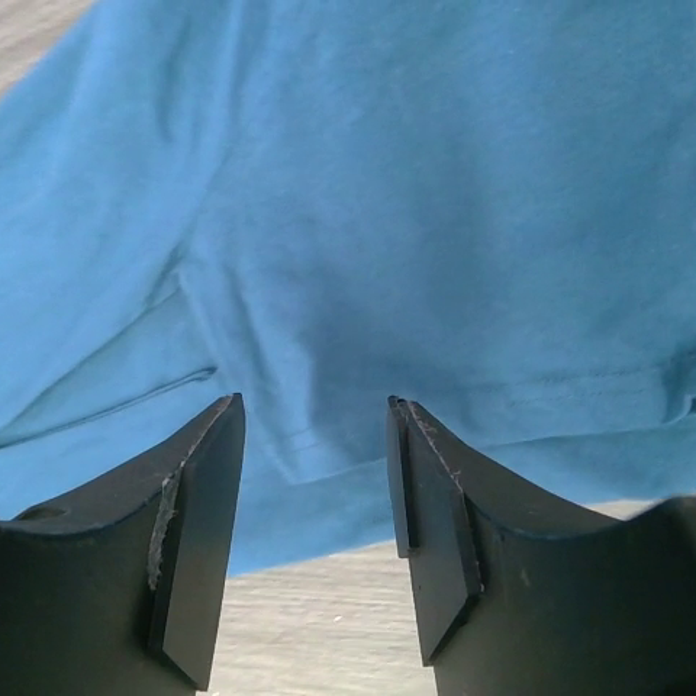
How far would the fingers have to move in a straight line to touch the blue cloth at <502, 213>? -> 0.101 m
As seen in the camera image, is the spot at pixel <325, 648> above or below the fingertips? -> below
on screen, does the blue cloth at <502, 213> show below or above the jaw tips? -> above
